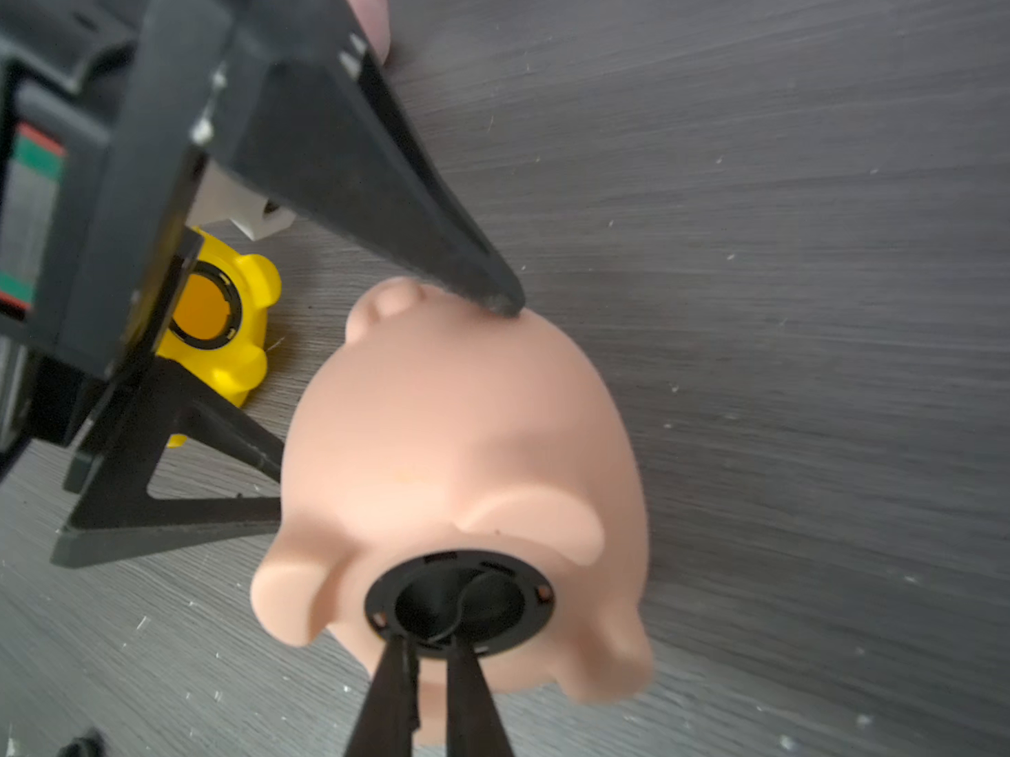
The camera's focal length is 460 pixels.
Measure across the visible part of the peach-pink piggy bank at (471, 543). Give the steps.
Physical span ≈ 10.8 cm
Edges: (424, 742), (528, 310)
Apparent span = √((528 - 424)² + (742 - 310)²) = 444 px
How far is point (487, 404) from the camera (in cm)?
9.5
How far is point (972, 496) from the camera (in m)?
0.14
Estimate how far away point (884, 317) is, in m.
0.16
